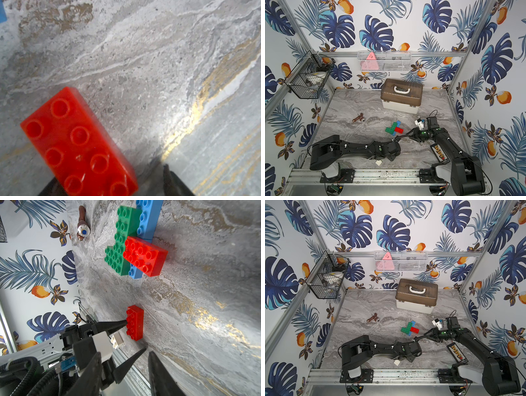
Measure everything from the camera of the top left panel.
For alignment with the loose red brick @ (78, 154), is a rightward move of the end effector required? no
